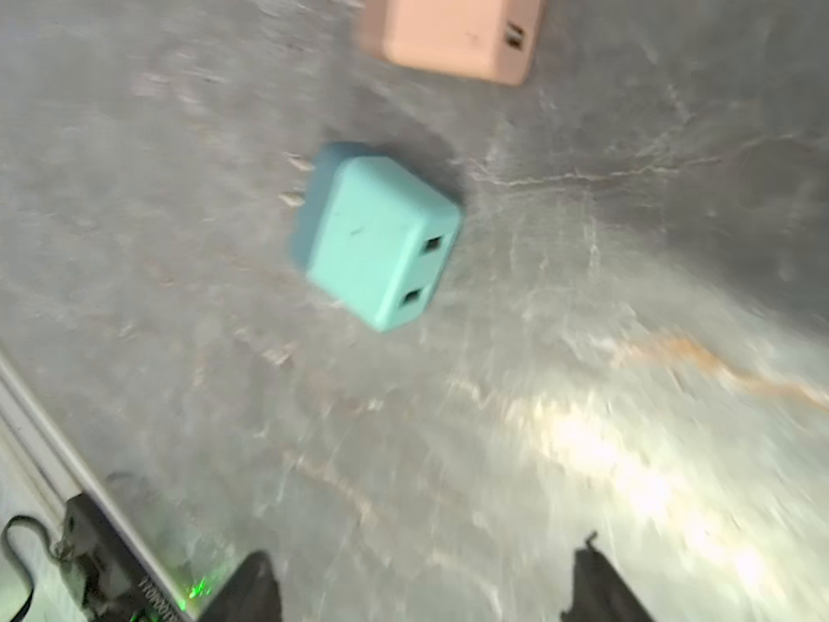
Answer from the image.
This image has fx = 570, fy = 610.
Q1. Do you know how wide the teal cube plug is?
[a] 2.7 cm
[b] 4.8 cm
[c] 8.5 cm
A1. [b] 4.8 cm

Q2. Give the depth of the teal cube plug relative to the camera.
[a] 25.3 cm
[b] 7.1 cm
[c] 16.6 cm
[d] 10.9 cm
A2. [c] 16.6 cm

